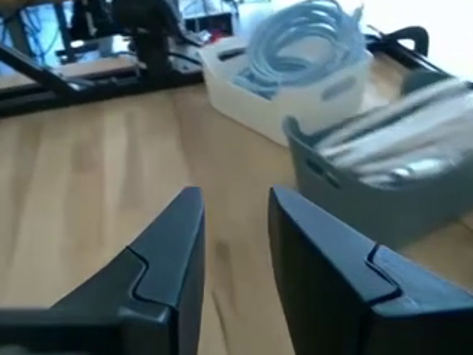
Q: how far are the fingertips from the grey bin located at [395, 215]? Approx. 290 millimetres.
